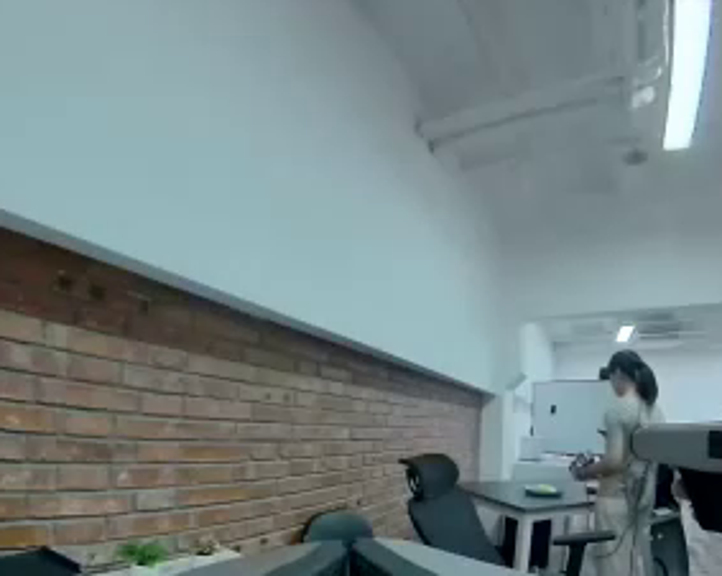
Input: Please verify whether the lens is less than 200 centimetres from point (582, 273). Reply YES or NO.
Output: NO
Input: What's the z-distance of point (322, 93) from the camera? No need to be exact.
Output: 149 centimetres
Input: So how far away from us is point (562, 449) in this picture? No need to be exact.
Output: 424 centimetres
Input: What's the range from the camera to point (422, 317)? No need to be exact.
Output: 200 centimetres
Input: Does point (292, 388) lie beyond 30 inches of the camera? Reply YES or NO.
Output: YES
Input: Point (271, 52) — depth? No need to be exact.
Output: 125 centimetres
